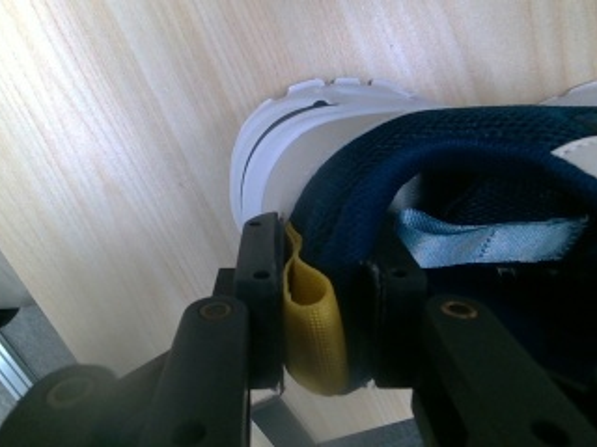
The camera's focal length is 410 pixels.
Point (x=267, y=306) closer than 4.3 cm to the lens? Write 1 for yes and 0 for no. 0
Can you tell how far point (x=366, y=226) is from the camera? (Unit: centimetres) 8.7 cm
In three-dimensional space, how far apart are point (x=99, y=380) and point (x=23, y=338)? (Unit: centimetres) 120.8 cm
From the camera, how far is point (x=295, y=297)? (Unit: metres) 0.086 m
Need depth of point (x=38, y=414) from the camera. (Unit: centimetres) 5.2 cm
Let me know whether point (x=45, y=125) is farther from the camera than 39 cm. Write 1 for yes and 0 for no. 0
